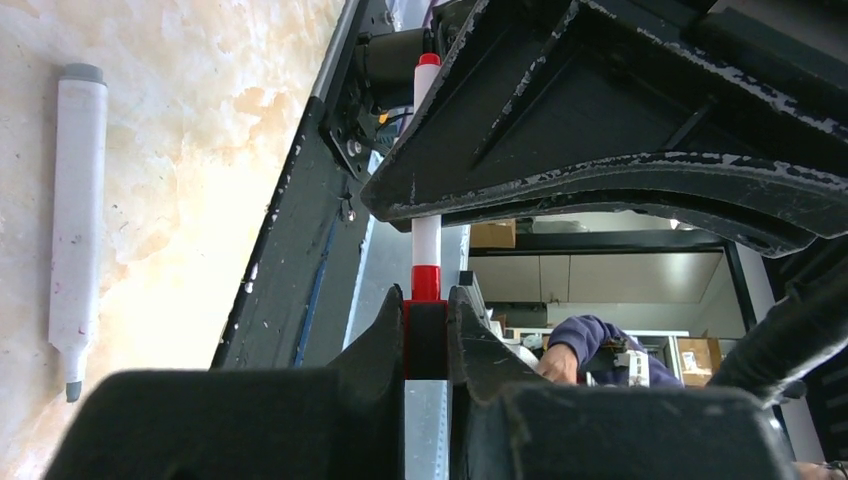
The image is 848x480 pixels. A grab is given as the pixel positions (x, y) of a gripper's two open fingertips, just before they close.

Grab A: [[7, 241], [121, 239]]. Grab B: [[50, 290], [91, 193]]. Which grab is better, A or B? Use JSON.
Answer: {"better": "A", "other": "too_narrow"}

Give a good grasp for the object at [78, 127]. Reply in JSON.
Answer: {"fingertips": [[14, 220], [117, 228]]}

